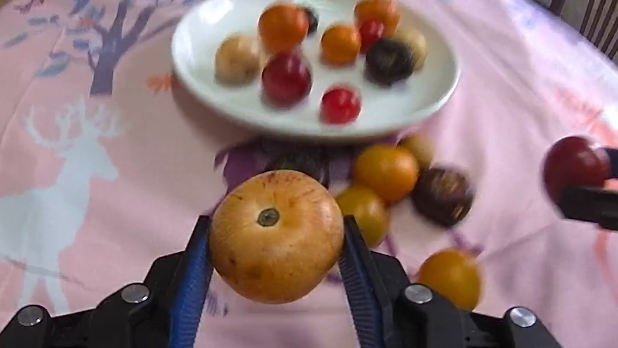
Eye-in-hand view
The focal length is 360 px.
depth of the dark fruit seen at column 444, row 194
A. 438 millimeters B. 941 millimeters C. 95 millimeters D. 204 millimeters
D.
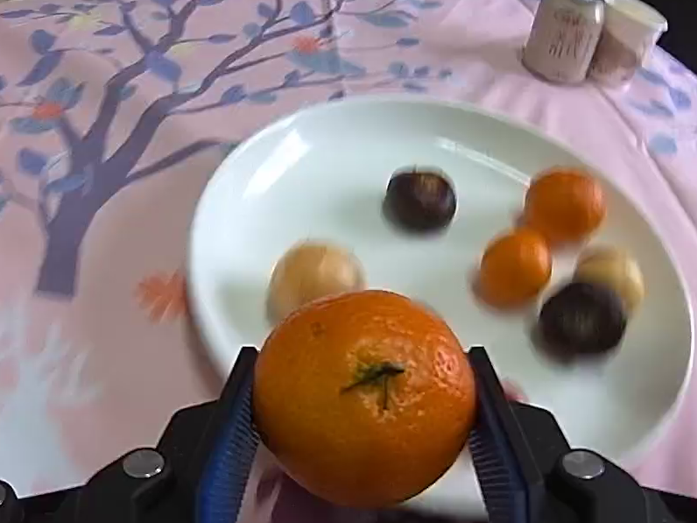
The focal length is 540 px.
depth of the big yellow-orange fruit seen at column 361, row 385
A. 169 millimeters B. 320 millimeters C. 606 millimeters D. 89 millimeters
D.
